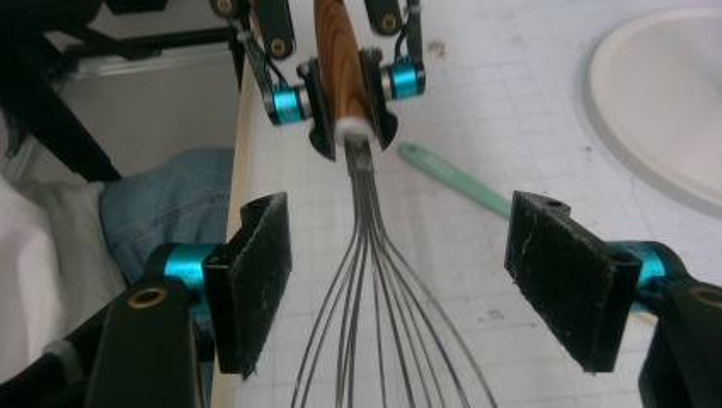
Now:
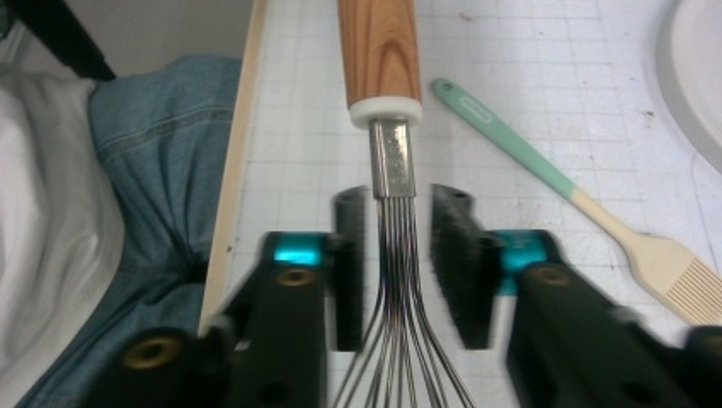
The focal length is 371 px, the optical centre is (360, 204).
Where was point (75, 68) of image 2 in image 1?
[84, 173]
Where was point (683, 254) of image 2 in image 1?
hidden
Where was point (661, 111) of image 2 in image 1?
[597, 145]
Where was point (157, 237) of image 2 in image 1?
hidden
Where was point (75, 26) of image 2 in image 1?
[85, 138]
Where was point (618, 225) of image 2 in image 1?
hidden
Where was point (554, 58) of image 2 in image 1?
[499, 114]
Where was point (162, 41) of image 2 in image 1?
[159, 138]
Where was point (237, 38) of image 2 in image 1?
[228, 127]
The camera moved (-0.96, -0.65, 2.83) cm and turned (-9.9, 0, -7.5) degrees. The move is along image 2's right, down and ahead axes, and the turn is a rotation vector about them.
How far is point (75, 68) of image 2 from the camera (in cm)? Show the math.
Same point in image 1: (84, 173)
Lens distortion: small
Corrected for the turn = (84, 173) rotated by (9.9, 0, 7.5) degrees = (84, 69)
Parallax in x = 84 - 75 = 9 px, too small to triangulate
Depth: about 45.9 cm
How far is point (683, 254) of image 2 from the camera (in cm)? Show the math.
Same point in image 1: hidden, so can't triangulate
Depth: about 19.7 cm
